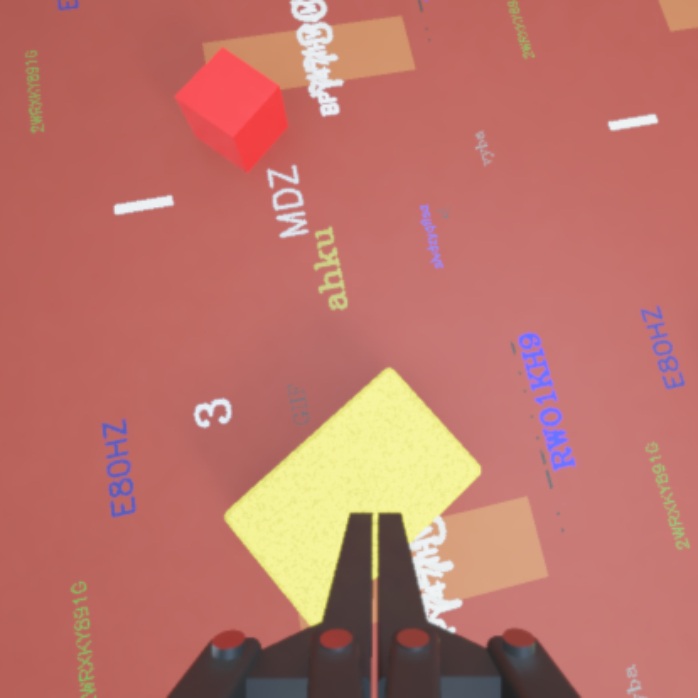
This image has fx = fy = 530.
**Question:** From this vantage point, how far off is the sponge near (346,476), in mm? A rough figure will do. Leave out the unit.
**Answer:** 253

**Question:** Give me the depth of the surface at (547,201). I need it in mm. A rough figure will do. Leave out the unit.
**Answer:** 310

**Question:** Is the surface at (493,61) nearer the camera than the cube near (233,108) is?
**Answer:** Nope.

**Question:** Let me know the depth of the surface at (688,557). I need it in mm. A rough figure will do. Leave out the unit.
**Answer:** 278

**Question:** i need the depth for the surface at (616,198)
I need it in mm. A rough figure will do. Leave out the unit.
**Answer:** 310

**Question:** Q: distance between the cube near (233,108) and the surface at (493,61), in mm? A rough figure will do. Leave out the unit.
**Answer:** 170

**Question:** From the camera, how far is the surface at (628,553), in mm? A rough figure will do. Leave out the unit.
**Answer:** 279

